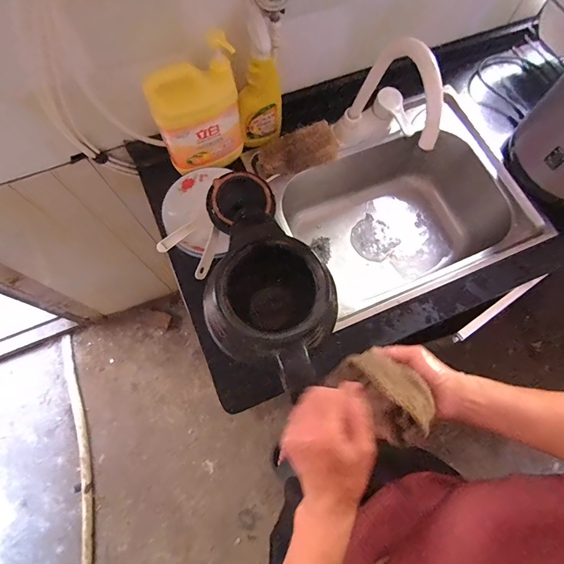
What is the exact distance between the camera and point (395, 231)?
0.885 meters

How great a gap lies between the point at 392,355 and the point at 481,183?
1.836 feet

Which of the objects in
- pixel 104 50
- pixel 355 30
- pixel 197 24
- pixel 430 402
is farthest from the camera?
pixel 355 30

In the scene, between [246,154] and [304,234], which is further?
[304,234]

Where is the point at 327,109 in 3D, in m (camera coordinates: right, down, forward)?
(0.105, -0.393, 0.780)

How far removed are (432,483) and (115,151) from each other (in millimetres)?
763

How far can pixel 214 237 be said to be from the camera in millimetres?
604

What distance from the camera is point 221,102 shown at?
581mm

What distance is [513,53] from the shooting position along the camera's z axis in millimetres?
812

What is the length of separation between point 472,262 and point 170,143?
61.0 centimetres

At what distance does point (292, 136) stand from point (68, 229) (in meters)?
0.597

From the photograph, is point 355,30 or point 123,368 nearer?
point 355,30

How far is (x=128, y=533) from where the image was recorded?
1.103m

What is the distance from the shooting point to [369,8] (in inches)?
24.98

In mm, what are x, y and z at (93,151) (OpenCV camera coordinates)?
(-358, -248, 649)

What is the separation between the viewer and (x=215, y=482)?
3.573 feet

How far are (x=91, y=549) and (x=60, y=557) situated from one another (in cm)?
9.4

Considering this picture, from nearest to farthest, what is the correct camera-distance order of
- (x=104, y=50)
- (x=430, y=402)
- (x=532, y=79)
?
(x=430, y=402)
(x=104, y=50)
(x=532, y=79)

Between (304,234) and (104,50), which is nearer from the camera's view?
(104,50)

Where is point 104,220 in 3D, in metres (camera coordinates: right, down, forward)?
(-0.445, -0.154, 0.858)

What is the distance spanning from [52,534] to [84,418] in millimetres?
347

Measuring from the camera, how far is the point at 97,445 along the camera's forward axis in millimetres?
1197

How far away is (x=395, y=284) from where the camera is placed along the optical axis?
2.720ft
